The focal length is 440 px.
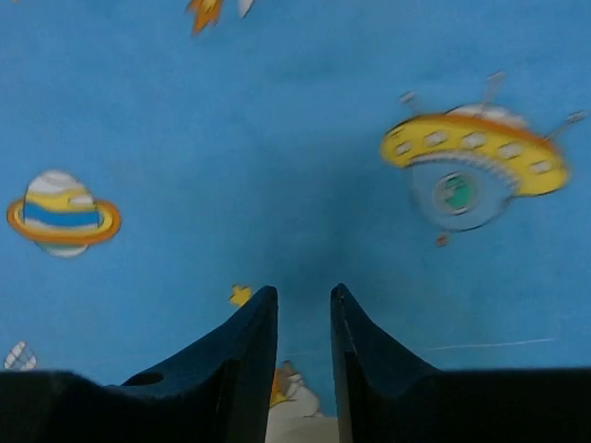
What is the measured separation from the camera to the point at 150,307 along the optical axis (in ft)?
0.639

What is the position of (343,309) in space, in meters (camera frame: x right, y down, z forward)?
(0.013, 0.023, 0.115)

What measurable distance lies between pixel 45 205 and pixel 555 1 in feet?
0.672

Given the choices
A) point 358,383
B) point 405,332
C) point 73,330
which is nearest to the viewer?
point 358,383

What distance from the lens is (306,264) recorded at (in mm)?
167

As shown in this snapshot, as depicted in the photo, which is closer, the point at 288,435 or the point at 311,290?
the point at 311,290

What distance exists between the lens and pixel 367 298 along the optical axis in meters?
0.163

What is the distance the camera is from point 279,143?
159 mm

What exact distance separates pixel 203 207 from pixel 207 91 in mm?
43

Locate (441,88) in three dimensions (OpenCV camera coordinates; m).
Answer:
(0.046, -0.042, 0.138)

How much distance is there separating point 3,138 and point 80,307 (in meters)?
0.080

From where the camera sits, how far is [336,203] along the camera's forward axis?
15.8 centimetres

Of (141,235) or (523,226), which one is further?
(141,235)

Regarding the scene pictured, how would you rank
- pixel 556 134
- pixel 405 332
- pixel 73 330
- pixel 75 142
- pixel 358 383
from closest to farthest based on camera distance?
pixel 358 383
pixel 556 134
pixel 405 332
pixel 75 142
pixel 73 330

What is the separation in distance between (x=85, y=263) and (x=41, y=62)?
0.274 ft

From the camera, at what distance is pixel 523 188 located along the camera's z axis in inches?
5.44

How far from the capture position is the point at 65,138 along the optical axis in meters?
0.185

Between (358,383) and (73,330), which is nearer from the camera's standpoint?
(358,383)

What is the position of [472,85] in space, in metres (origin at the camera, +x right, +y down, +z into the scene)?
(0.055, -0.042, 0.135)

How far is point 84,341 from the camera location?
212mm

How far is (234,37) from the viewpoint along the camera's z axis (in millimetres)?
154

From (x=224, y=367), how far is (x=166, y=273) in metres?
0.115

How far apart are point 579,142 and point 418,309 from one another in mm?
76
